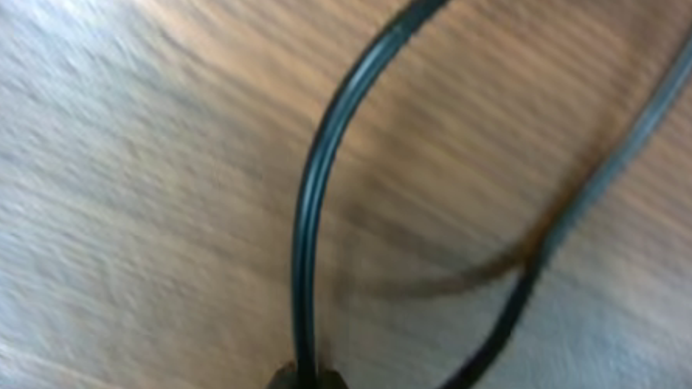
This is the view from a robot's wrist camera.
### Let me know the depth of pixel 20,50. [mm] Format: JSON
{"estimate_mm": 83}

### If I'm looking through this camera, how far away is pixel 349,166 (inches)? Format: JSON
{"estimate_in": 3.7}

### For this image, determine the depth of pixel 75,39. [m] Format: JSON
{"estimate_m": 0.084}

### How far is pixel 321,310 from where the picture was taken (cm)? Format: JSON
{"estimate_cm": 9.7}

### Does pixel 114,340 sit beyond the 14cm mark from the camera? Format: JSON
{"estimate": false}

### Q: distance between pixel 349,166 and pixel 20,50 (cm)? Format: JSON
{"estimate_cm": 6.1}

